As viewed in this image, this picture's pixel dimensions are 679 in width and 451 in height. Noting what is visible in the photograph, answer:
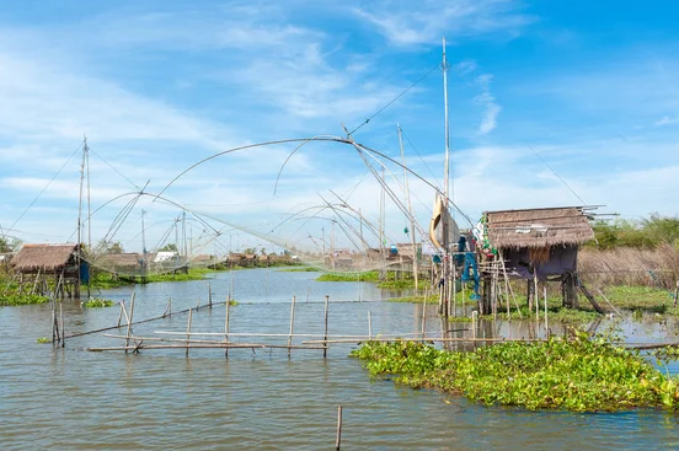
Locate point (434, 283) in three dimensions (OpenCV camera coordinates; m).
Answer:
(3.43, 2.08, 21.93)

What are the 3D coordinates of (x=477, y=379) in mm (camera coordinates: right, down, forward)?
(1853, 2060, 8169)

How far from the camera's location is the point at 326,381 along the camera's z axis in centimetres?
916

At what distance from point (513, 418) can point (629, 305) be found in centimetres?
1027

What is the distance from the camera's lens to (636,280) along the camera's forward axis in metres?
20.3

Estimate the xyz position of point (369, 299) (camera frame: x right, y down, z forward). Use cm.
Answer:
(114, 280, 2304)

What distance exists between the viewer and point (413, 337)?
11.1 metres

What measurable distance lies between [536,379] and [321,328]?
7.88 m

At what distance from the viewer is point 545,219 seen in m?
15.1

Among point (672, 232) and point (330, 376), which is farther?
point (672, 232)

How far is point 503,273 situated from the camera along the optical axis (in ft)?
46.8

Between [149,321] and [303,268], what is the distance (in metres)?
48.2

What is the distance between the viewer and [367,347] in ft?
34.0

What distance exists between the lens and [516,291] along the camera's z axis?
1977 centimetres

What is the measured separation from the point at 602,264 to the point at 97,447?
18.3 meters

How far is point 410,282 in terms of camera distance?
2929cm

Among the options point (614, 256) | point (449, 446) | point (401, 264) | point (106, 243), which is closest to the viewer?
point (449, 446)

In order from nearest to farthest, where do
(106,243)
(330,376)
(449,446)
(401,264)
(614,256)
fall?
(449,446) < (330,376) < (106,243) < (614,256) < (401,264)

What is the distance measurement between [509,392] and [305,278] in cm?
3815

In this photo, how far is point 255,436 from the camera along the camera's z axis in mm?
6876

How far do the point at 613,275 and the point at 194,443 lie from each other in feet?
57.8

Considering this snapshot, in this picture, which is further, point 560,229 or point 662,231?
point 662,231
